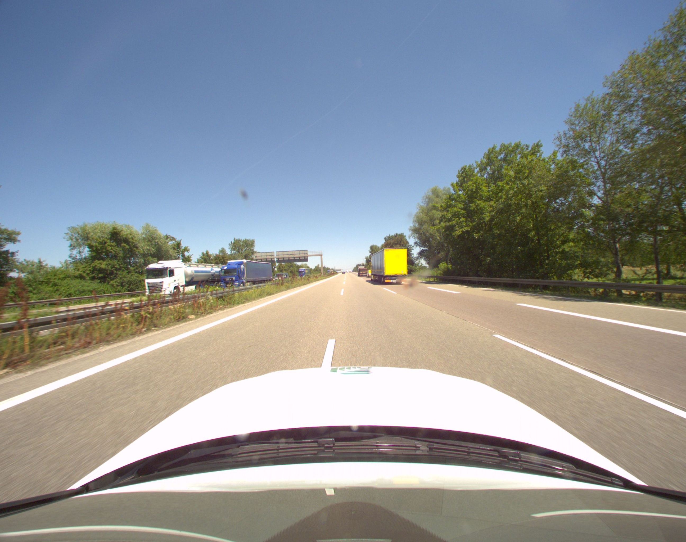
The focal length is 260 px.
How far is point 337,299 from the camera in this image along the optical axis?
14.4m

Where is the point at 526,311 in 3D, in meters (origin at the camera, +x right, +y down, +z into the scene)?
(6.29, 1.45, 9.04)

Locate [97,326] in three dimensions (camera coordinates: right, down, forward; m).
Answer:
(-6.49, 1.47, 6.67)

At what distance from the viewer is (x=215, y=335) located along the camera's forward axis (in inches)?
263

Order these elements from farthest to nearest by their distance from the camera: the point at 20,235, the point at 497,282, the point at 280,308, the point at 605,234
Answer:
the point at 20,235
the point at 497,282
the point at 605,234
the point at 280,308

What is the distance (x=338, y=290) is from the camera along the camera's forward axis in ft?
72.4

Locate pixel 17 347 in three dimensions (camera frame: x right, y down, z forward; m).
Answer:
(-6.44, 1.51, 5.01)

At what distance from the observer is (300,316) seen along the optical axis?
9.06 meters

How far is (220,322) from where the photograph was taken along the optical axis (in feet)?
27.6

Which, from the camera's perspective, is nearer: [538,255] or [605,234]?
[605,234]

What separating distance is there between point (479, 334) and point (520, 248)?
16880 millimetres

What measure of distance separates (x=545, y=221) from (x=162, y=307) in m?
21.3

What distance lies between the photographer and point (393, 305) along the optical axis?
11385mm

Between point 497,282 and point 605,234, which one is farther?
point 497,282

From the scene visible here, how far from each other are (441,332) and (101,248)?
41520 millimetres

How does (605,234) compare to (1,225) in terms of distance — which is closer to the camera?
(605,234)

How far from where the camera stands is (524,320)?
7318 mm

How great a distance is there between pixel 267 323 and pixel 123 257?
3790cm

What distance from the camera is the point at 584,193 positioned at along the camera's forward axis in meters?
16.2

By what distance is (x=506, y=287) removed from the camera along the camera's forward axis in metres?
20.7

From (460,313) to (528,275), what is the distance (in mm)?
14027

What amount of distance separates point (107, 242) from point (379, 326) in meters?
40.6

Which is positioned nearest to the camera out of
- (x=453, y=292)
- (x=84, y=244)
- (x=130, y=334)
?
(x=130, y=334)
